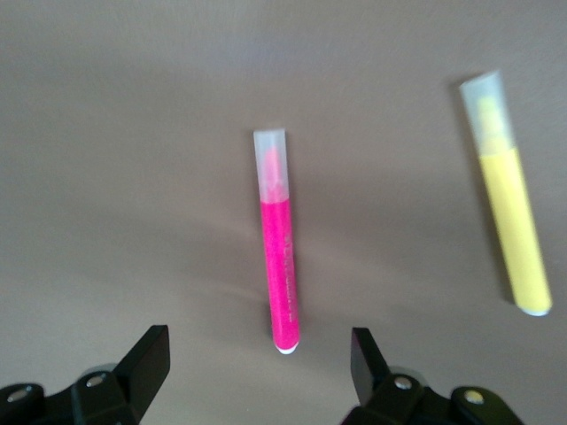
Q1. Estimate how far from the lens the spot at <521, 251> is.
A1. Estimated at 17.7 cm.

Q2. Tell me how far it is between the spot at <430, 166> and the yellow pen near <510, 213>.
A2. They're about 4.7 cm apart.

Q3. What's the depth of the yellow pen near <510, 213> in this frame?
A3. Maybe 17.0 cm.

Q4. Can you measure the magenta pen near <279, 258> to the spot at <521, 251>?
A4. Estimated: 12.6 cm.

Q5. I want to know how far the magenta pen near <279, 258> is from the camera.
A5. It's about 18.6 cm away.

